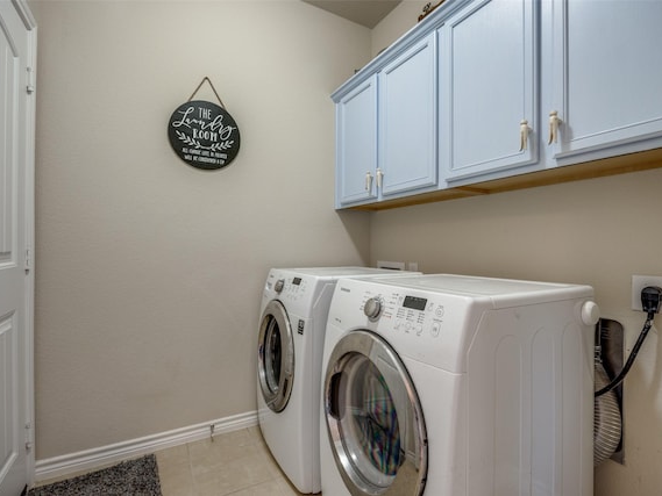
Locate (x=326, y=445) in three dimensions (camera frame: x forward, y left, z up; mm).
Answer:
(1308, 20, -767)

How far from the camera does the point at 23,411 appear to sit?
1.46 m

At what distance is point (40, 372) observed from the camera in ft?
5.10

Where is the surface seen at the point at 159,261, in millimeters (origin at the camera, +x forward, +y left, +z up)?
(1817, 935, -77)

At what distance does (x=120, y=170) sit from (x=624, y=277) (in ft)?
7.33

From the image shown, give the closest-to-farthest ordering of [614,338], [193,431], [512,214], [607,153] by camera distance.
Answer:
[607,153], [614,338], [512,214], [193,431]

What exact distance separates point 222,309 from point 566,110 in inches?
72.2

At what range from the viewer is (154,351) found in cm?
180

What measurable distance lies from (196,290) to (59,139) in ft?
3.23

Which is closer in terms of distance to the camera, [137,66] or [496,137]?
[496,137]

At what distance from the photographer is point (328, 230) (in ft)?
7.68

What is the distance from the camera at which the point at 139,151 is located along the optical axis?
1760 millimetres

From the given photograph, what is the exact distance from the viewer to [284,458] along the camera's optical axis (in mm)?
1580

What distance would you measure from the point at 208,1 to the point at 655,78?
6.89ft

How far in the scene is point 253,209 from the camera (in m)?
2.07

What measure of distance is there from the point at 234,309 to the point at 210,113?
3.79ft

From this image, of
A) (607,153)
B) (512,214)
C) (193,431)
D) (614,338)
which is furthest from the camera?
(193,431)

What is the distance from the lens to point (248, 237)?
81.0 inches

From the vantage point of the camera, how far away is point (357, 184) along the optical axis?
211 centimetres

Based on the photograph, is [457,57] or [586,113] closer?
[586,113]

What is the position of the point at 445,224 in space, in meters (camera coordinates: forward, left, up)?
(1.94, -0.64, 0.13)

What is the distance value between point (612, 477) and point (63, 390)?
2341 mm

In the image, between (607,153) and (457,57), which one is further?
(457,57)
